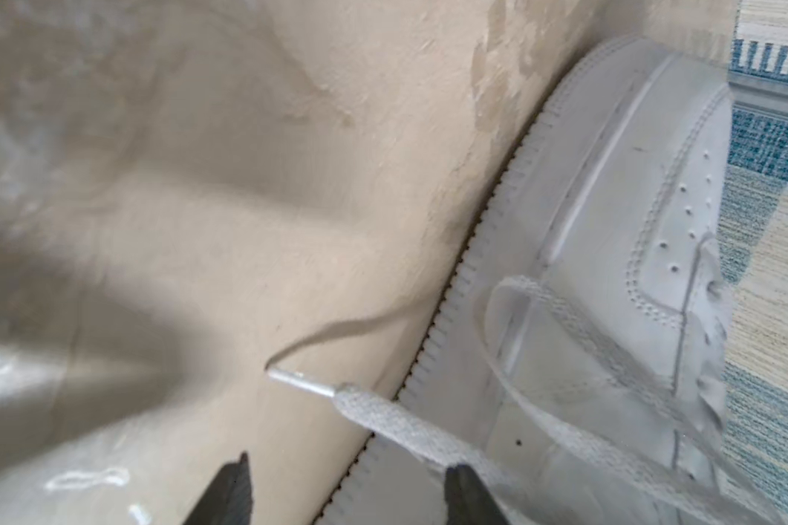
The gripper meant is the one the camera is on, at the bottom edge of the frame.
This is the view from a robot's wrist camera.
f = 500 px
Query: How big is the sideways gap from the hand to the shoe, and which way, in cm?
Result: 6.8 centimetres right
